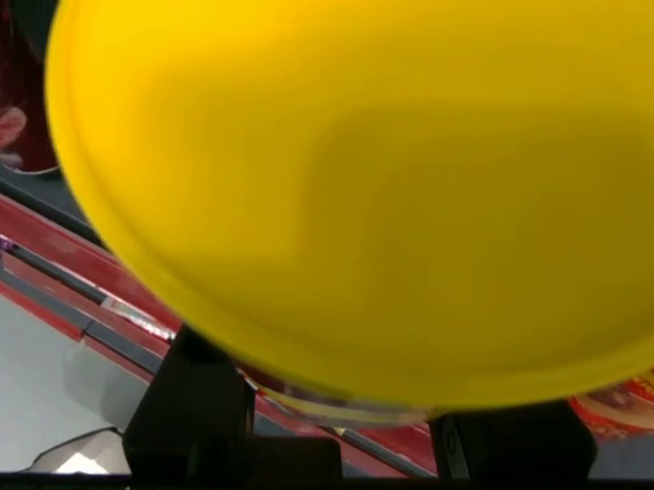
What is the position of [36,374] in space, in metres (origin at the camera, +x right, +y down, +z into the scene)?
(-0.780, 0.349, 1.143)

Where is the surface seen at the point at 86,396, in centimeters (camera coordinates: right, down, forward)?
(-62.9, 39.8, 112.5)

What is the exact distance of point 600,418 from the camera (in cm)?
21.8

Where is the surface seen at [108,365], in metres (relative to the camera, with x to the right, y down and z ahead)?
(-0.584, 0.323, 1.152)

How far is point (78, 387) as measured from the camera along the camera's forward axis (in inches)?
44.61

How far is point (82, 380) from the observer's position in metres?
1.139

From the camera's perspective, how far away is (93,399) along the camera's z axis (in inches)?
44.20

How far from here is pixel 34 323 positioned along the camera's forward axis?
46.95 inches

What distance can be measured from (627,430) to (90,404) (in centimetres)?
122.2

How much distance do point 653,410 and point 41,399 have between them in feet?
4.350

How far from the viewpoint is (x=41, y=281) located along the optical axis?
2.470 ft

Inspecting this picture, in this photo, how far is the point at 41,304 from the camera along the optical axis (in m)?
1.142

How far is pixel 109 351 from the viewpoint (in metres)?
1.104

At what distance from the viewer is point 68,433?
109.4 cm
